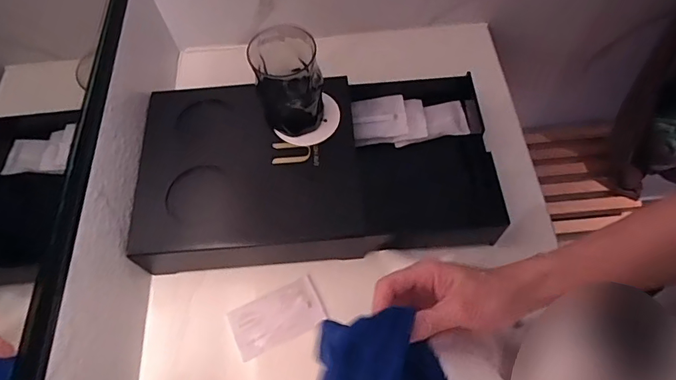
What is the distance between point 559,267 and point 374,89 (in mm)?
332

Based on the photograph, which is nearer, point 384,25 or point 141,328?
point 141,328

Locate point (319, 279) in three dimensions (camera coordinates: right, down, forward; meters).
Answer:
(-0.022, 0.107, 0.521)

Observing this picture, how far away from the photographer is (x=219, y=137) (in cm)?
53.2

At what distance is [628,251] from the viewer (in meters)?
0.34

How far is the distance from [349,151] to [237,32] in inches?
11.24

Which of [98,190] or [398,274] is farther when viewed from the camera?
[98,190]

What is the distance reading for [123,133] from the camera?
19.46 inches

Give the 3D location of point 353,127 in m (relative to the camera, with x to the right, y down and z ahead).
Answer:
(0.020, -0.083, 0.578)

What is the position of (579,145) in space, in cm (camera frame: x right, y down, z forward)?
(53.9, -9.9, 97.6)

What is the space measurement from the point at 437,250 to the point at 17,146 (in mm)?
592

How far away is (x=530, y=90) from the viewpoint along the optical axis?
0.86 m

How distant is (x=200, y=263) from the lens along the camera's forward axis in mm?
516

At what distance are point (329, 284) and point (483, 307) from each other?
8.90 inches

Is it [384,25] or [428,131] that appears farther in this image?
[384,25]

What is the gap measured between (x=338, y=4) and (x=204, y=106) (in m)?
0.26

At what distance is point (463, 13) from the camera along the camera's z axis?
68.5cm

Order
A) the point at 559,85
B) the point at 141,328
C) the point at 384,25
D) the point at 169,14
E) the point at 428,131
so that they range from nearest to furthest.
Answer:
the point at 141,328, the point at 428,131, the point at 169,14, the point at 384,25, the point at 559,85

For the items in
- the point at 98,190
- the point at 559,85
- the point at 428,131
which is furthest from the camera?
the point at 559,85

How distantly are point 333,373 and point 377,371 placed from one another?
33mm

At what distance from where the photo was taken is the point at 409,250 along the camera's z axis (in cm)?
52.6

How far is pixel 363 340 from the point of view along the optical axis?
1.038 feet

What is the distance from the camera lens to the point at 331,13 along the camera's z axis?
2.187 feet
